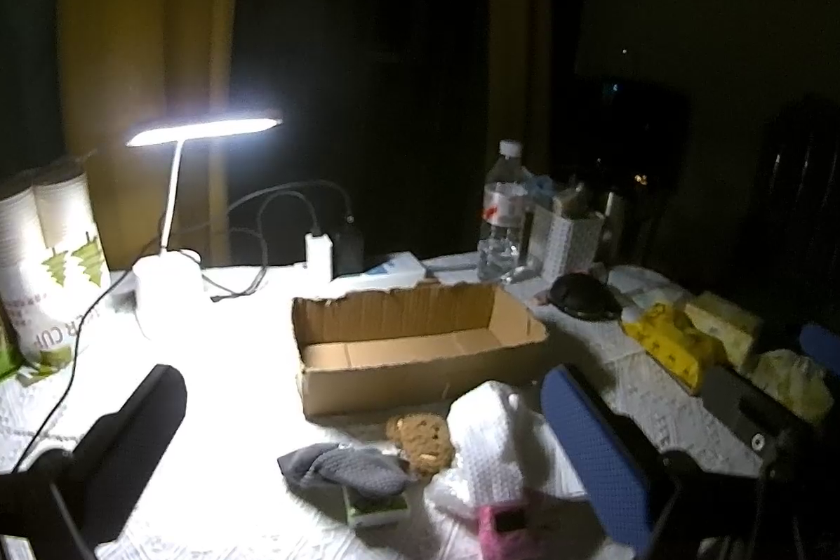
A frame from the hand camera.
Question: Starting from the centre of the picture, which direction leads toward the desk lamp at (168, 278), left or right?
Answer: left

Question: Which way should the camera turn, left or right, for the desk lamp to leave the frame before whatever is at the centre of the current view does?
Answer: right

